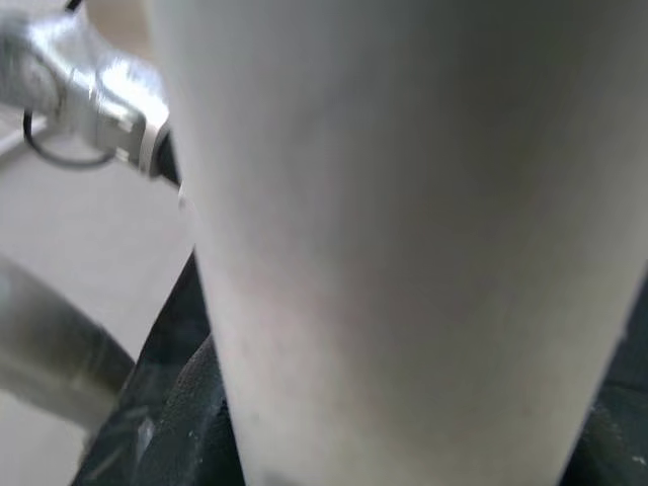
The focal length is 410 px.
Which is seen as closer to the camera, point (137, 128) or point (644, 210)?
point (644, 210)

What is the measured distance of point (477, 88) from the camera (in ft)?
0.133

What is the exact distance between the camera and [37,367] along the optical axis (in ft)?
1.203

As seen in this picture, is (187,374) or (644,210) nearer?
(644,210)

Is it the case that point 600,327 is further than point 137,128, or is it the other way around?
point 137,128

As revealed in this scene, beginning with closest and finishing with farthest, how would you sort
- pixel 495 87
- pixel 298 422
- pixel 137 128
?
pixel 495 87, pixel 298 422, pixel 137 128

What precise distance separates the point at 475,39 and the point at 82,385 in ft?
1.507

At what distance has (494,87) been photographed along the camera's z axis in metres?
0.040

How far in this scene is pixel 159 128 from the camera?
0.234 meters

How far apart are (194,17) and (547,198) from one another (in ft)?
0.145

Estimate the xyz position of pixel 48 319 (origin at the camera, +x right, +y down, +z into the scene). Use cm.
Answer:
(-25.2, 7.2, 37.3)

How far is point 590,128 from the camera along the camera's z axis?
0.042m

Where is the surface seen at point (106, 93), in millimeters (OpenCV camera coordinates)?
(-125, -84, 234)

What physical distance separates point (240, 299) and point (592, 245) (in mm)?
46

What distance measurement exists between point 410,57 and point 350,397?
0.044m

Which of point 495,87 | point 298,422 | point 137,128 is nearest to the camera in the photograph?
point 495,87

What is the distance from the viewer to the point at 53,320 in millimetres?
378

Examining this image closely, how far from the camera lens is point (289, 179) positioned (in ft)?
0.157

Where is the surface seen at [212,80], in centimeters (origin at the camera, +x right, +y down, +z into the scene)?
(-1.3, -1.9, 4.9)

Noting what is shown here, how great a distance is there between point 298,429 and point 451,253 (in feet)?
0.117

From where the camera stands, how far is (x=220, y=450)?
62mm

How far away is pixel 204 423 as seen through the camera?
0.063m
